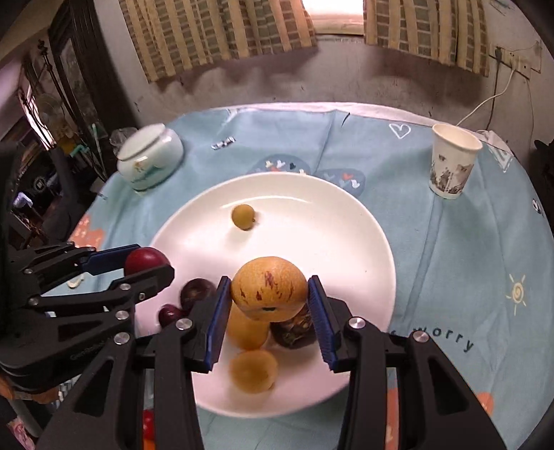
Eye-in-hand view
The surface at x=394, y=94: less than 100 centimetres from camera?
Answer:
Yes
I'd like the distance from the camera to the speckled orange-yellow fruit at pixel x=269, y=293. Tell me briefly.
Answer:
Maybe 10.0 centimetres.
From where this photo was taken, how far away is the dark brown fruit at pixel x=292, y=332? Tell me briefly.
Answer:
Roughly 15.1 centimetres from the viewpoint.
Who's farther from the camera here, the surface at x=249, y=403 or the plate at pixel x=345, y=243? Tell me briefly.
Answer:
The plate at pixel x=345, y=243, I'd say.
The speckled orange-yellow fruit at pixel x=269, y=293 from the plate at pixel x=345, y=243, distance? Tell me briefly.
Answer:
roughly 13.3 centimetres
